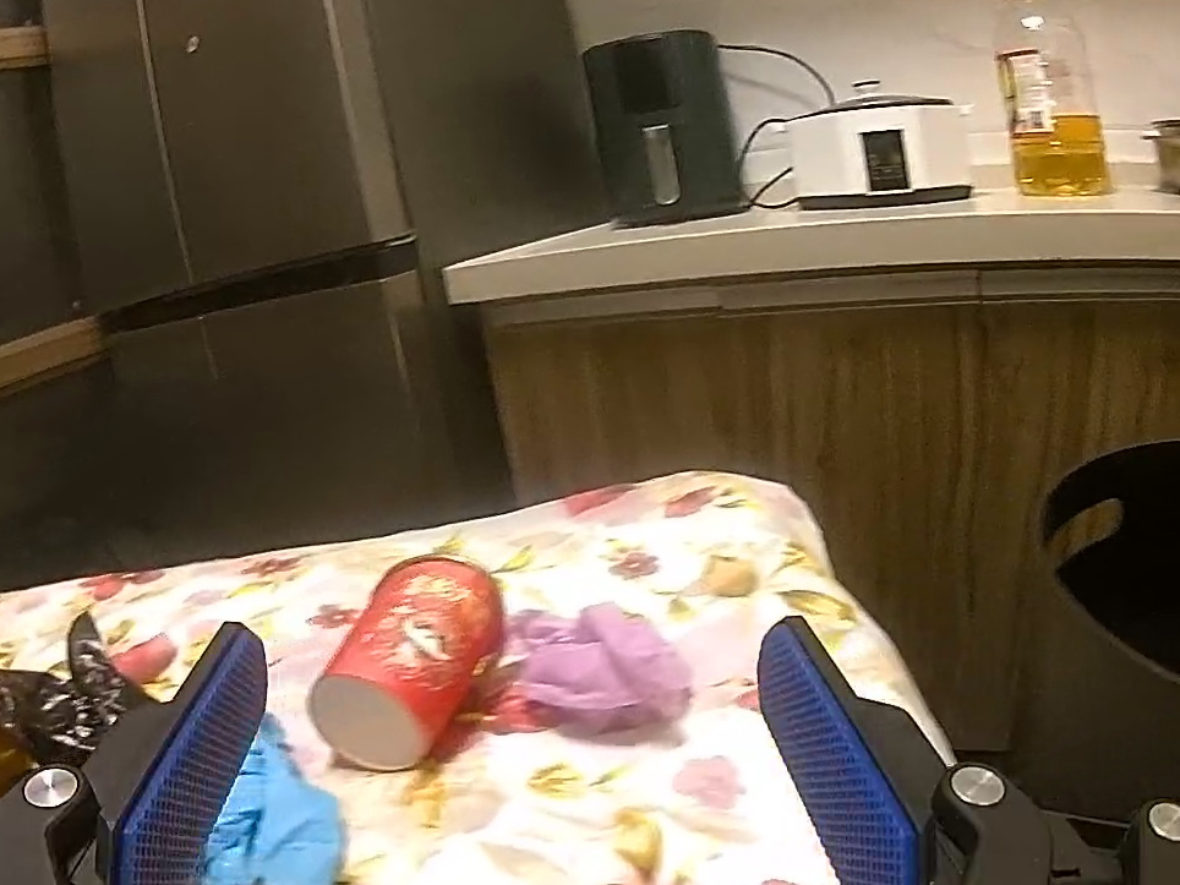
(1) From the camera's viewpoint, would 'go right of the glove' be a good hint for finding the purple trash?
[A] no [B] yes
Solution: [B]
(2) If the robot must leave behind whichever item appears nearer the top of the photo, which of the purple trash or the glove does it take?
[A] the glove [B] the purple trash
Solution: [A]
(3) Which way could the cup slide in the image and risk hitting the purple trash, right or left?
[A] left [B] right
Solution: [B]
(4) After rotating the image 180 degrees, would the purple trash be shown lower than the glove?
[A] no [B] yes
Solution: [B]
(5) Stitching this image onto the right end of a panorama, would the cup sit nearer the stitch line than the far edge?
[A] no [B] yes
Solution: [B]
